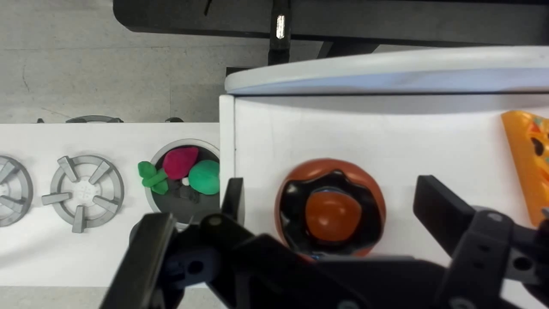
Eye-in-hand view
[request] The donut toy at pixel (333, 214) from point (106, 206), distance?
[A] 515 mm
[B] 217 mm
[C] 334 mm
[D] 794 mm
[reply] [A]
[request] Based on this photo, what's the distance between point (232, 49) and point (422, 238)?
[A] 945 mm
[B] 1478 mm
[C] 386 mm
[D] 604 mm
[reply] [A]
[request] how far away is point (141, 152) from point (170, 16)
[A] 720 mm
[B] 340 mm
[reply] [B]
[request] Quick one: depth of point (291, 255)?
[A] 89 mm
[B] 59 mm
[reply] [A]
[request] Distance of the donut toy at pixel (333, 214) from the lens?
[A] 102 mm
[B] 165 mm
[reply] [B]
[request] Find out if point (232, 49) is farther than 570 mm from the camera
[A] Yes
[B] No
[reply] [A]
